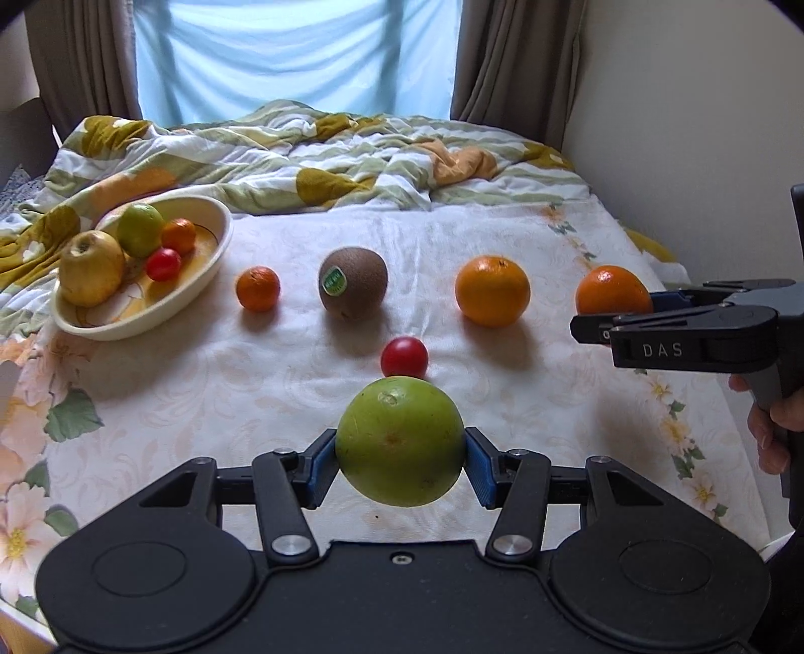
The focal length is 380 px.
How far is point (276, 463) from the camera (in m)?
0.10
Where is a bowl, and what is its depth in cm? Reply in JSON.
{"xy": [135, 319], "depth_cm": 21.6}
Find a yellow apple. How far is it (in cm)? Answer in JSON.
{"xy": [93, 259], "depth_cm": 22.8}
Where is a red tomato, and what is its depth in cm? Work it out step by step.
Pixel: (403, 357)
Edges: (381, 355), (428, 358)
Span in the image = √((428 - 381)² + (358 - 355)²) = 47 px
Real span ≈ 3.0 cm
Distance from the camera = focal length × real span / span in the image = 380 × 3.0 / 47 = 24.3 cm
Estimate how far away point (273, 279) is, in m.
0.26
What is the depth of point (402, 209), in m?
0.62
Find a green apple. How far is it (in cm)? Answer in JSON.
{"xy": [400, 443], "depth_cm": 11.7}
